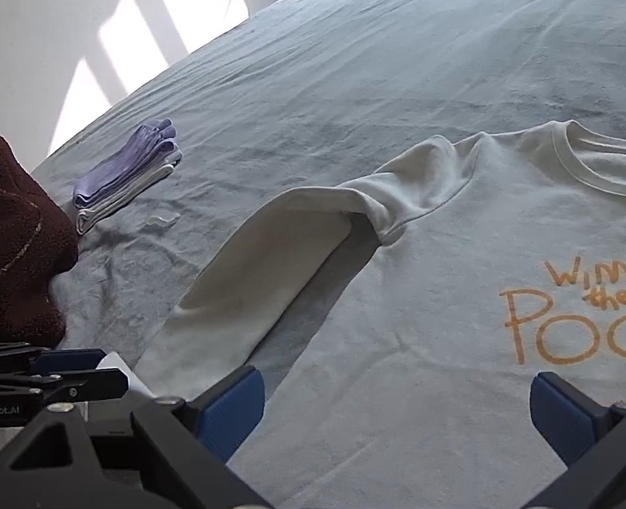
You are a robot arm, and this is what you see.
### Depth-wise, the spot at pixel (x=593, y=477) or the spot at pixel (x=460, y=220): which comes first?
the spot at pixel (x=593, y=477)

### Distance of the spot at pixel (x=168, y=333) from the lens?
39.9 centimeters

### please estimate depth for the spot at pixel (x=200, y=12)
193.6 centimeters

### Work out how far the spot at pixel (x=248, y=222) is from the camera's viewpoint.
38.8 centimeters

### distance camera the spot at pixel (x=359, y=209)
38.5 centimeters

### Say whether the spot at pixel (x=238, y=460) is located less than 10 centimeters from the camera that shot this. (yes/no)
no

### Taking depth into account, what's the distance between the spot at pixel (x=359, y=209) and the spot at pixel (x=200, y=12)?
193.0 centimeters

